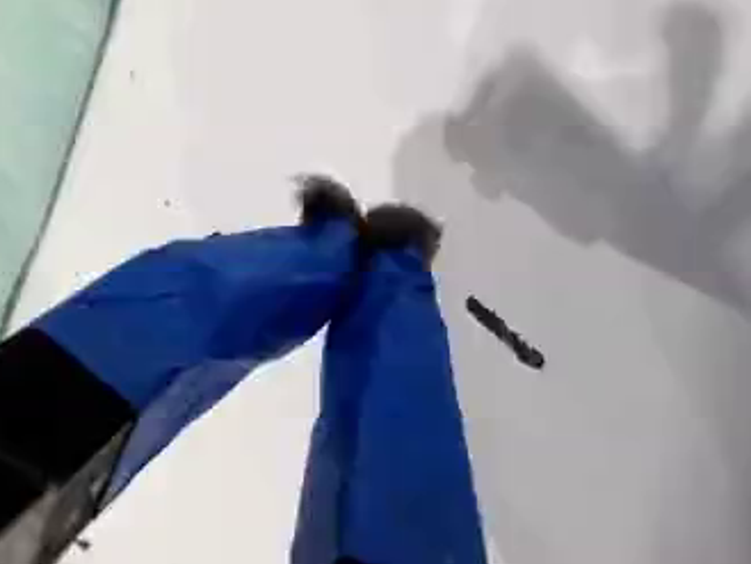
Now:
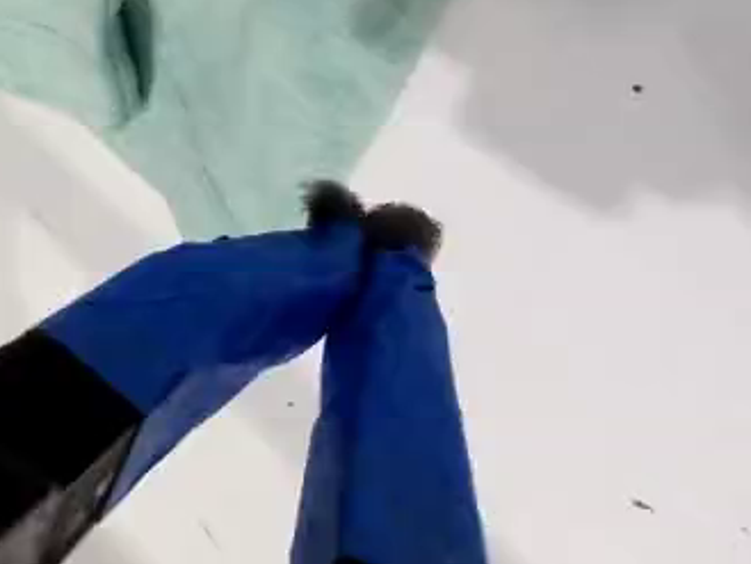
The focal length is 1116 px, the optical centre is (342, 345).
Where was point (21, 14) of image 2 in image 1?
out of view
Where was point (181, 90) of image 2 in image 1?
out of view
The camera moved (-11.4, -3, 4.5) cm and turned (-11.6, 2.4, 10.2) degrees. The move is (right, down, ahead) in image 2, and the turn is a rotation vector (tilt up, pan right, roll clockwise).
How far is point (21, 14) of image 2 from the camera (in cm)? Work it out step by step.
Same point in image 1: out of view, so can't triangulate
Depth: about 29.9 cm
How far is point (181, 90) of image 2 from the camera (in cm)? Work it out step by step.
Same point in image 1: out of view, so can't triangulate
Depth: about 27.9 cm
